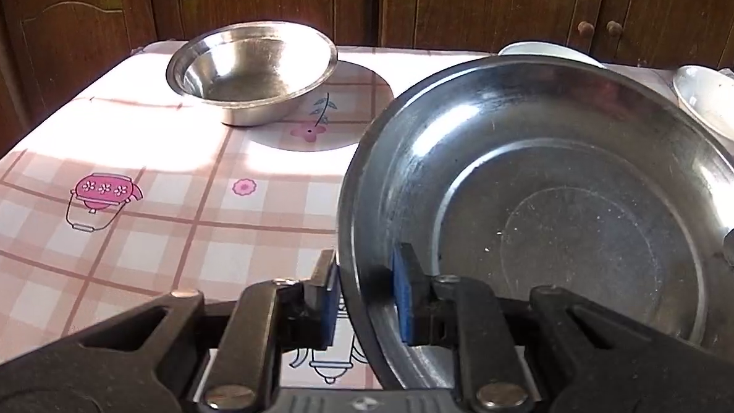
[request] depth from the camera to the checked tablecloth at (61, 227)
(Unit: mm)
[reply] That's 310 millimeters.
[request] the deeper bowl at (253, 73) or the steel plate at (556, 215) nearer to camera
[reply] The steel plate.
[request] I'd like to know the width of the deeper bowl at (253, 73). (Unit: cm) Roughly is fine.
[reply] Somewhere near 16 centimeters.
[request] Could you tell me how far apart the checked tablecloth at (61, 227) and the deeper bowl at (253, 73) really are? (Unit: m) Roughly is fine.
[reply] Close to 0.25 meters.
